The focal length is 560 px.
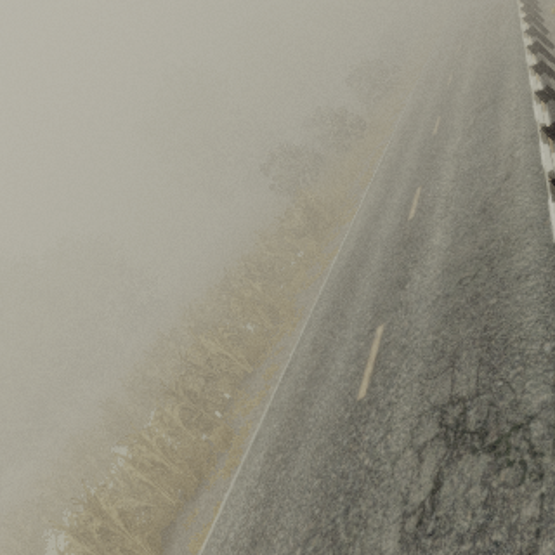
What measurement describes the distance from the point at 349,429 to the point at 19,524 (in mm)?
18995

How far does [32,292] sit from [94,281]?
6236mm

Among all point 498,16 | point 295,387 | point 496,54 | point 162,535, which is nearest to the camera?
point 295,387

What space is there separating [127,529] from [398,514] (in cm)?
714

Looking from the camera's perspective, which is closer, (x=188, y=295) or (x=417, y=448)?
(x=417, y=448)

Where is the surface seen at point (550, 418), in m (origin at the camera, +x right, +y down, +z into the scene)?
(2.60, 1.27, 5.85)

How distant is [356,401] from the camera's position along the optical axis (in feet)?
30.1

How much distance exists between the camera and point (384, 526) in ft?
21.8

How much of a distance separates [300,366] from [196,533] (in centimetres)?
369

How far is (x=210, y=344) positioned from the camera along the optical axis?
53.4ft

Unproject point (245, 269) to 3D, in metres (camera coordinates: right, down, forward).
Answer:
(-1.46, -0.51, 24.72)

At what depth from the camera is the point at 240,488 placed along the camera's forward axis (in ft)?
35.2

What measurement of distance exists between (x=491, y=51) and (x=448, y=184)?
35.1 feet

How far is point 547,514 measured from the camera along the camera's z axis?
17.0ft

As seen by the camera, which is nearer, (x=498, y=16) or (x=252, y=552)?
(x=252, y=552)

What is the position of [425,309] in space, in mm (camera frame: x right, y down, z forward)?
(2391, 431, 9483)

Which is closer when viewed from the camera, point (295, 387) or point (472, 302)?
point (472, 302)

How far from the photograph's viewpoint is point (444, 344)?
27.1 feet

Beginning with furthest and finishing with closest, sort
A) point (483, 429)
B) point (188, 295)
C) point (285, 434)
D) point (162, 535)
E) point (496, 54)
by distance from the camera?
point (188, 295), point (496, 54), point (162, 535), point (285, 434), point (483, 429)

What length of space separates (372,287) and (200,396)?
18.9ft

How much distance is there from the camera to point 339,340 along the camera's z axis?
11693 mm

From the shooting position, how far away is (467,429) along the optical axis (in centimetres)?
667
